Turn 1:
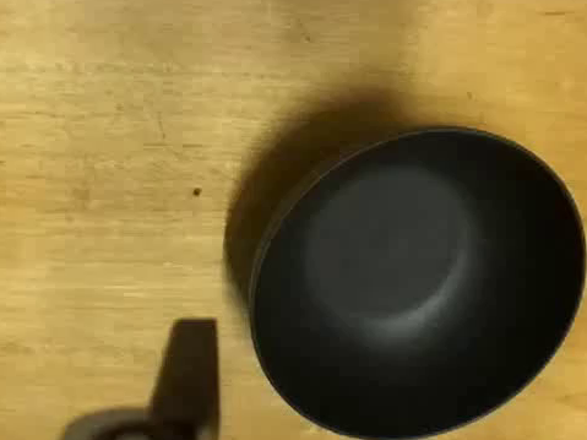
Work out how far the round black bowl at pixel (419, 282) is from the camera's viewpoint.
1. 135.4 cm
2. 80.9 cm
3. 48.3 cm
3.
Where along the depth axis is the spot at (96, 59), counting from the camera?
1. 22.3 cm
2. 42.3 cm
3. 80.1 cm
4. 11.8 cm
2.
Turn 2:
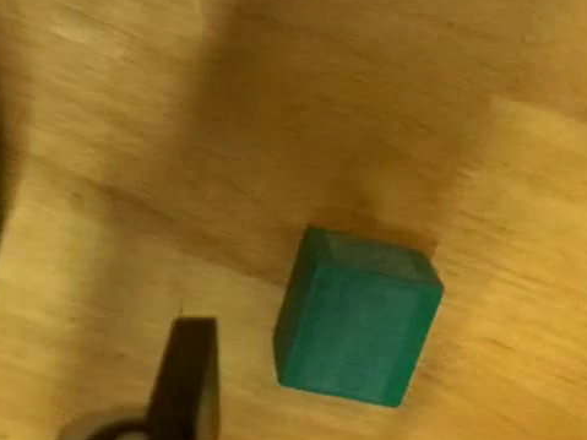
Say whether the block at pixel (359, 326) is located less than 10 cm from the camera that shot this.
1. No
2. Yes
1.
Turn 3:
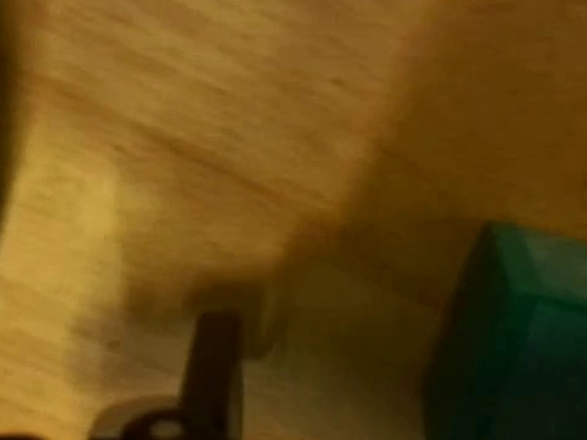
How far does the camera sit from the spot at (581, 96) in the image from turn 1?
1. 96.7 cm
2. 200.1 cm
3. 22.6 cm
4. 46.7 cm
4.
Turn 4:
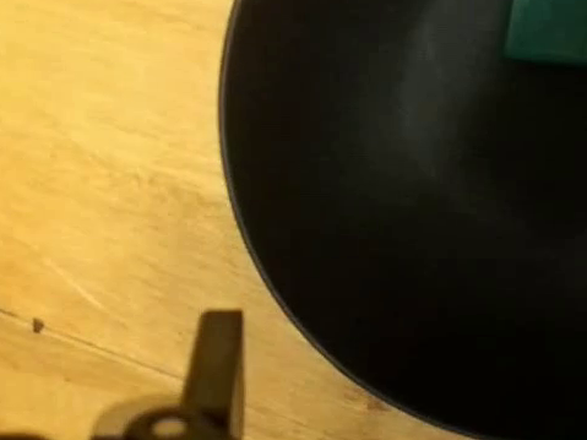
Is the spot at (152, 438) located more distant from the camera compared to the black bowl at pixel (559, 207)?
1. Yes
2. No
2.
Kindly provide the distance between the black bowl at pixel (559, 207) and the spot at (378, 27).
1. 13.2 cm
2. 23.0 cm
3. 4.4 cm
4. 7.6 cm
4.
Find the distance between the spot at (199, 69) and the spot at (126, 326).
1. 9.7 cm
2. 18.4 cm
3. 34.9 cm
1.
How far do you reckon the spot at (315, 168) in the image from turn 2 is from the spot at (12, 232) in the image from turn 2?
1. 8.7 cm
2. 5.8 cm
1.
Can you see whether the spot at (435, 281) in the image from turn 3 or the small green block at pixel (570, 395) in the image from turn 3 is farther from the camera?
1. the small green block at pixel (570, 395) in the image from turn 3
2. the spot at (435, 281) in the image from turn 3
2.
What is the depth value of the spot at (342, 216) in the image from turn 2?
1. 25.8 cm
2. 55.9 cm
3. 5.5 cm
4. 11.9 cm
1.
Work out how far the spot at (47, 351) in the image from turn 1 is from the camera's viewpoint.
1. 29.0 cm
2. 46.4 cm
2.
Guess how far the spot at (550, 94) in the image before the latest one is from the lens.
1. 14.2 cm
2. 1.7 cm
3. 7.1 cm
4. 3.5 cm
1.
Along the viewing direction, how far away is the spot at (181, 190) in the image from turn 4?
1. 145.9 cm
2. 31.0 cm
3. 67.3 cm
2.
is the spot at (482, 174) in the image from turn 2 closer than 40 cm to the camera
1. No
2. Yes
2.
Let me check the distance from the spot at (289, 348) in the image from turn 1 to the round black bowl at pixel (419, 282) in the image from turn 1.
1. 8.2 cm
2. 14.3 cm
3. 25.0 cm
1.
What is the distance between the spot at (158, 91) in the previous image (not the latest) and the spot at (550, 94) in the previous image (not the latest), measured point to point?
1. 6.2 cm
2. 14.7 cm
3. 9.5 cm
1.
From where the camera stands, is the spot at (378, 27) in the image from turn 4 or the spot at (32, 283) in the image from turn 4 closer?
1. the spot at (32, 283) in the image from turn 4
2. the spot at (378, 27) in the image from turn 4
2.
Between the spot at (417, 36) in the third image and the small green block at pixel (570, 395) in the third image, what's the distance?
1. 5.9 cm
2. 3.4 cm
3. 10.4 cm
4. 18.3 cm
1.
